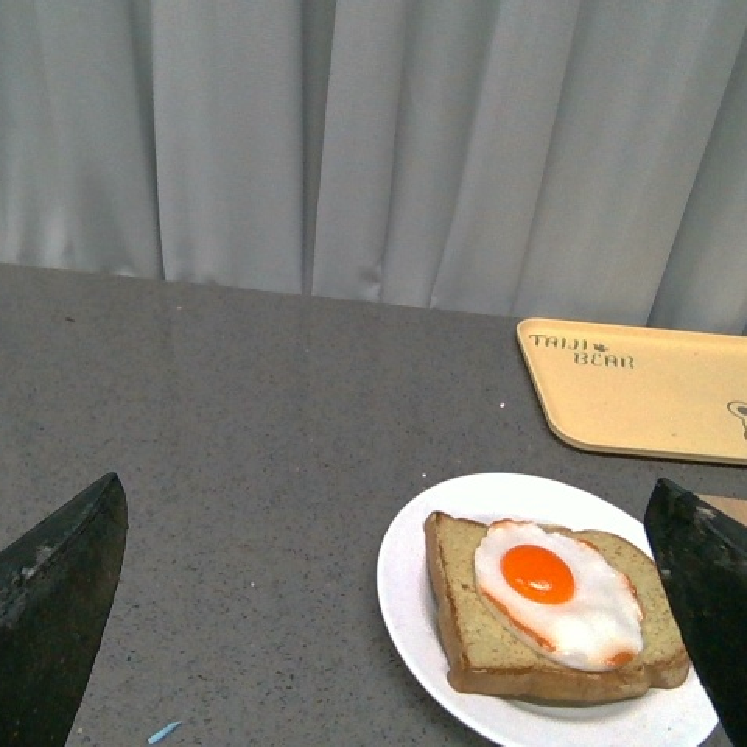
**Horizontal and vertical move so the jaws point at the plate at (641, 719)? Report lengths in inches. Answer in JSON. Positive means right and up.**
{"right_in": 6.0, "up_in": -9.5}

**Estimate how much forward motion is left before the fingertips draw level with the plate at (641, 719). Report lengths in inches. Answer in JSON.**
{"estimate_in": 4.2}

